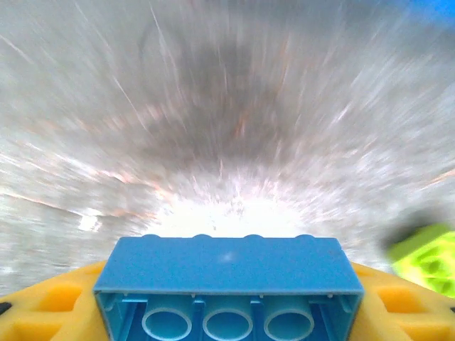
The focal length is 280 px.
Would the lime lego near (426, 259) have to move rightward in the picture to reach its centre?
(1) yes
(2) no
2

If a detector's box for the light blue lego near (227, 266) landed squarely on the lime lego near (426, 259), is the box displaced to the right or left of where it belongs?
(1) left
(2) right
2

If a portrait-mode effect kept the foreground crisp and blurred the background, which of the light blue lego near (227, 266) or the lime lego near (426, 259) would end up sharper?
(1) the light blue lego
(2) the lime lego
1

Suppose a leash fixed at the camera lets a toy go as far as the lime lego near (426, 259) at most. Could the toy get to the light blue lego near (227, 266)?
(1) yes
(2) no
1

